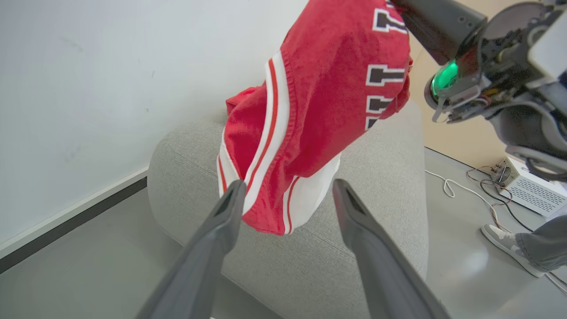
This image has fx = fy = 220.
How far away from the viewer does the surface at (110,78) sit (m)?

About 0.475 meters

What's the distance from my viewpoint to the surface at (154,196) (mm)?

About 440 millimeters

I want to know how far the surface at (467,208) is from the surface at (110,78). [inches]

About 66.4 inches

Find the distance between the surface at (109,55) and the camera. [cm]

About 45.2 centimeters

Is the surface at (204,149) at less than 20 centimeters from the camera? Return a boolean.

False

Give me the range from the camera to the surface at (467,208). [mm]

About 1213 millimeters

